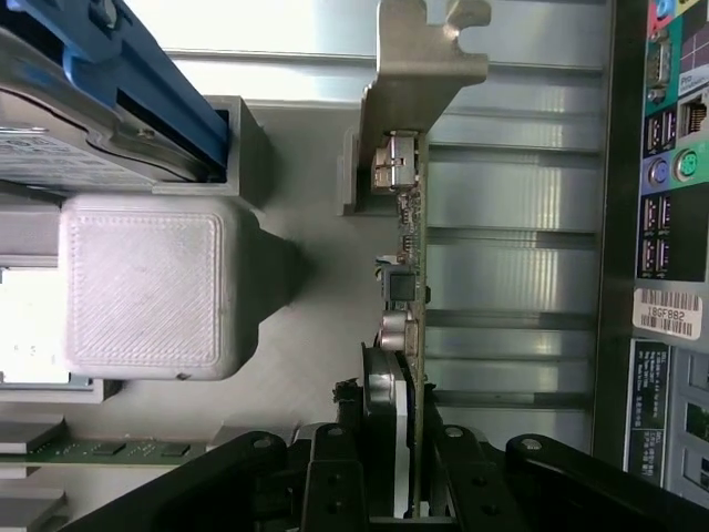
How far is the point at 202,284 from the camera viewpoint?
6.4cm

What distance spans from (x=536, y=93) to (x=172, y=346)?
0.682 feet

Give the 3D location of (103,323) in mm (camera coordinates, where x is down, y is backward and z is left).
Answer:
(8, -64, 37)

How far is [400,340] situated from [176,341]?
83mm

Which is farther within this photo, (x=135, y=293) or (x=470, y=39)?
(x=470, y=39)

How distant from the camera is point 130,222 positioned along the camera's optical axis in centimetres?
6.4

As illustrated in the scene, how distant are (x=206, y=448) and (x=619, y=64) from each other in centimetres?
25.4

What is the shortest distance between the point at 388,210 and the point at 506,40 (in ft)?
0.329

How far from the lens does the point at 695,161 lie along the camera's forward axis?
164mm

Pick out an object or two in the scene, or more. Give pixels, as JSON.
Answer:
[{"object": "gpu", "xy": [407, 222]}]

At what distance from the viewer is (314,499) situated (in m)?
0.078

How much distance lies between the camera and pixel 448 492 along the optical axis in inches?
3.28

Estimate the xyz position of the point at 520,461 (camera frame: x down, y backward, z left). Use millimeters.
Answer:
(43, -97, -37)

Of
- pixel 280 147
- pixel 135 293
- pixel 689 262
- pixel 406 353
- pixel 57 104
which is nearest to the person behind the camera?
pixel 135 293

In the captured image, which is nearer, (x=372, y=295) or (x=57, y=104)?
(x=57, y=104)

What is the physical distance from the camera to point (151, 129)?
11.2 cm

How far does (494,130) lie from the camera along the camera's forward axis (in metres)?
0.209

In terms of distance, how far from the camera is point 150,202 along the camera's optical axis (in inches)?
2.55
